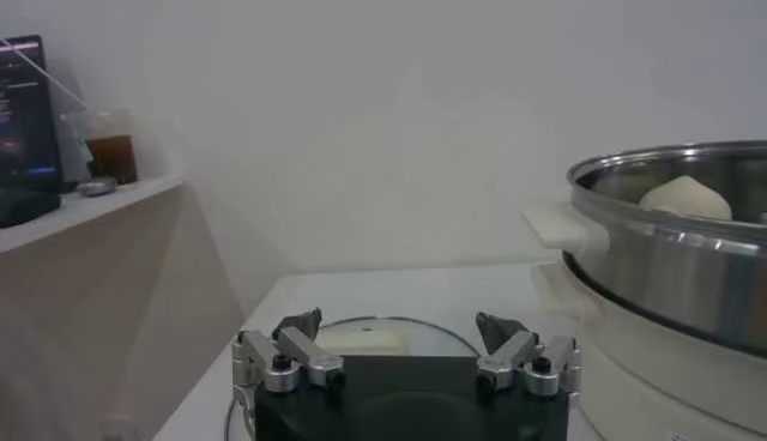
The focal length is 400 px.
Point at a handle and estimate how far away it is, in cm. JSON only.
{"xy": [566, 230], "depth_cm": 29.3}
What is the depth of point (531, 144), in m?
0.637
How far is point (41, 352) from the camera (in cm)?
89.0
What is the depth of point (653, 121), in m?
0.607
